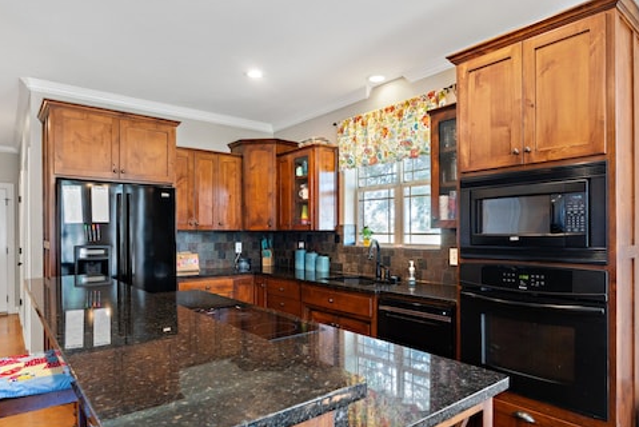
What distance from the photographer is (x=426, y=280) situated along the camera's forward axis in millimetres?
3474

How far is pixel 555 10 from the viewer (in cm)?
264

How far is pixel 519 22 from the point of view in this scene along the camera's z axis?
2.82 m

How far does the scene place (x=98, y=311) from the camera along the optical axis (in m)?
1.54

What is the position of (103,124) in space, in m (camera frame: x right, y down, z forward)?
(-1.90, -0.77, 3.80)

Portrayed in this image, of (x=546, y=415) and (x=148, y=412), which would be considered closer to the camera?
(x=148, y=412)

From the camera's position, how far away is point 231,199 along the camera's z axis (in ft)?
15.9

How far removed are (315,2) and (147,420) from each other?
2552 millimetres

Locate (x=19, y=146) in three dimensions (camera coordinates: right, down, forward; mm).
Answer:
(-4495, -996, 6476)

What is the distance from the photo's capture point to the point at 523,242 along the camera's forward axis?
2.18 m

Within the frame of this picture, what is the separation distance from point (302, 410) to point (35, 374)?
1.67 meters

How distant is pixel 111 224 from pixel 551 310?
341cm

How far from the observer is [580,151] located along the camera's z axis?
6.58 feet

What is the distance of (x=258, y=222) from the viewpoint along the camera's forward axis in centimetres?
481

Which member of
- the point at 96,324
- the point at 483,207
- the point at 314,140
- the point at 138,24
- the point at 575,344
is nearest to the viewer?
the point at 96,324

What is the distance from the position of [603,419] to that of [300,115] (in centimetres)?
403

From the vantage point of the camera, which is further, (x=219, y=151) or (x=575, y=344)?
(x=219, y=151)

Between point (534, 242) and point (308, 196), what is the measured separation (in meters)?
2.56

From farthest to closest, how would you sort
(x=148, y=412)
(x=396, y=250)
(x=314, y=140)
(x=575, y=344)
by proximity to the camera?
(x=314, y=140) → (x=396, y=250) → (x=575, y=344) → (x=148, y=412)

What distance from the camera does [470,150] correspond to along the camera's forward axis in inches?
96.8

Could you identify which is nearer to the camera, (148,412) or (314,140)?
(148,412)

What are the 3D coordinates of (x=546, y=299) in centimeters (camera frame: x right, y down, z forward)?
(113, 43, 207)

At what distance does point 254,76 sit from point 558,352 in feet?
10.2
